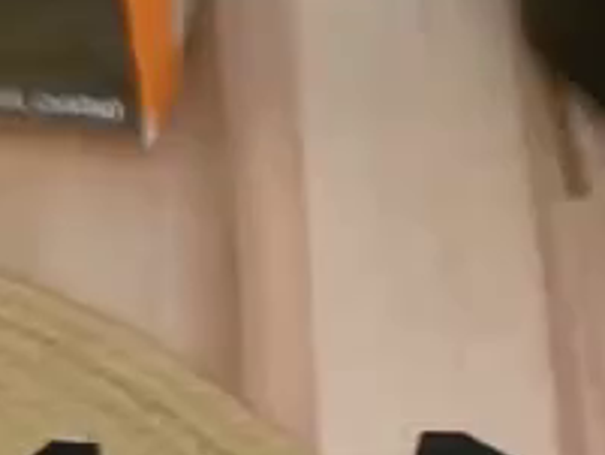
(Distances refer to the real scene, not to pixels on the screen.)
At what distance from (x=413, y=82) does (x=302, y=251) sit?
1.77 inches

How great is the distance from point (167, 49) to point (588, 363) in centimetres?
9.7

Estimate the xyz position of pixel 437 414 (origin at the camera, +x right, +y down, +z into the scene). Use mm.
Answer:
(23, 33, 177)

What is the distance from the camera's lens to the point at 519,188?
0.198 m

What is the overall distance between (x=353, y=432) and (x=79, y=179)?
0.245 ft

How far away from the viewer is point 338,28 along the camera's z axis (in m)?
0.215

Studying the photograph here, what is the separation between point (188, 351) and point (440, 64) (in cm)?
8.1

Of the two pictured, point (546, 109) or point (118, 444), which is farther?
point (546, 109)

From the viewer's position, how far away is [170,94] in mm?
200

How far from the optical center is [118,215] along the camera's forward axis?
0.193m

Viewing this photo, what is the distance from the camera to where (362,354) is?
0.594 feet

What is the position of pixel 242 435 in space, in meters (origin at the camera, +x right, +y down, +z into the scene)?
(-0.011, 0.037, 0.172)

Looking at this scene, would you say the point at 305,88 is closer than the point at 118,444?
No

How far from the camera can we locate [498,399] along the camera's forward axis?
0.584ft

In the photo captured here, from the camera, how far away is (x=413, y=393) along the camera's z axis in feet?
0.585

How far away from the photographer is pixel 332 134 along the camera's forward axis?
7.99 inches

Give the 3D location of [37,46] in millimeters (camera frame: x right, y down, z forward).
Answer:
(-48, -32, 172)

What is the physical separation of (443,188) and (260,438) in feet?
0.204

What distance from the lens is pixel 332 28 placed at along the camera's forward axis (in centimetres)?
21.5

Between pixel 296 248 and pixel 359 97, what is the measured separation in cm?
3.7
